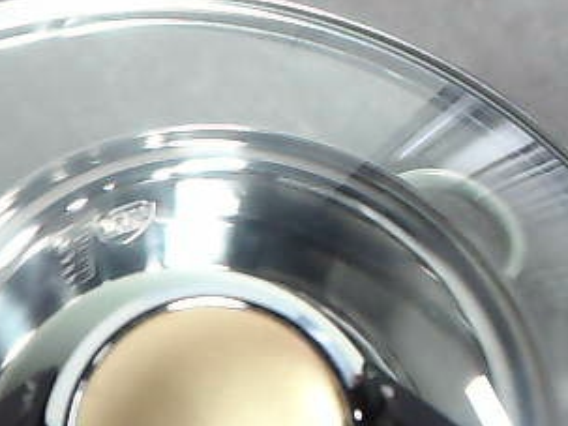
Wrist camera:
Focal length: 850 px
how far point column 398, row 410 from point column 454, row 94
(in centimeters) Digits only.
12.1
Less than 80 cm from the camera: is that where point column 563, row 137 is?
Yes.
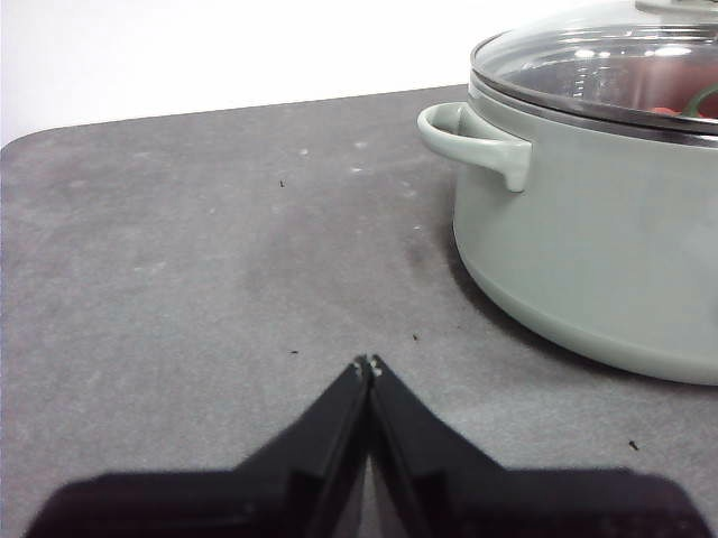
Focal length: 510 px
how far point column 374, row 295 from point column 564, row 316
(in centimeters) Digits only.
12.9
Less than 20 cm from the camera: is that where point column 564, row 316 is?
No.
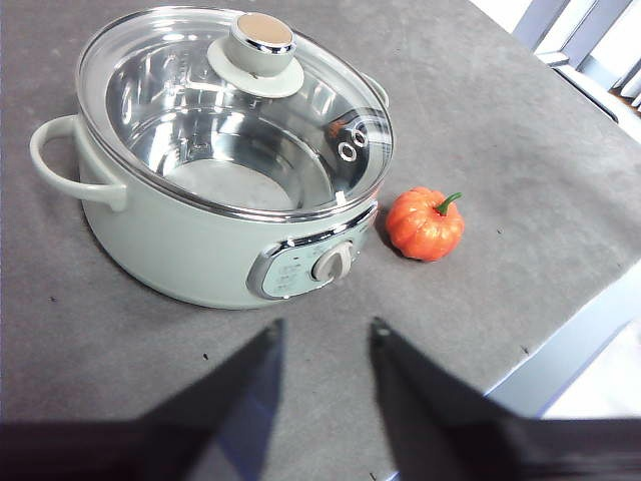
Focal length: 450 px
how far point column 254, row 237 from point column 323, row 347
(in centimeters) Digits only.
14.8
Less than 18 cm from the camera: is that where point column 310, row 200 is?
No.
